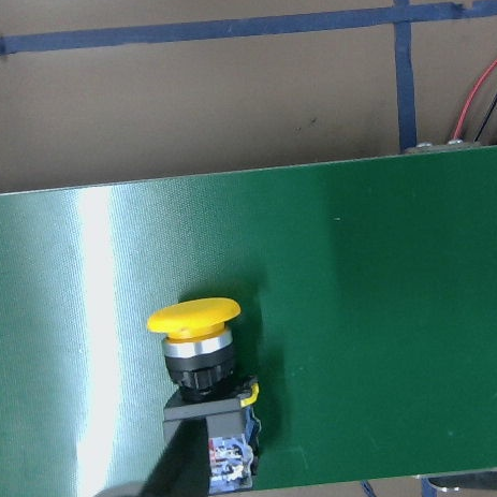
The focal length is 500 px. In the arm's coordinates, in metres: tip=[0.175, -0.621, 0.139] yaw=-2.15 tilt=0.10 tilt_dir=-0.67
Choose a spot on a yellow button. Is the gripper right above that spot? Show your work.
Yellow button: at (206, 389)
Spot straight below the gripper: (345, 368)
Error right in the image ≈ -0.060 m
Error up in the image ≈ -0.003 m
Image right, in the arm's axes = (cos(yaw), sin(yaw)) = (cos(-2.15), sin(-2.15)) = (-0.547, -0.837)
Image up, in the arm's axes = (-sin(yaw), cos(yaw)) = (0.837, -0.547)
Move = error right * image right + error up * image up = -0.060 * (-0.547, -0.837) + (-0.003) * (0.837, -0.547) = (0.030, 0.052) m
Target = tip + move = (0.175, -0.621) + (0.030, 0.052) = (0.205, -0.569) m
Distance to move = sqrt(0.030^2 + 0.052^2) = 0.060 m
Lined up (within 0.02 m)? 0.060 >= 0.02, so no
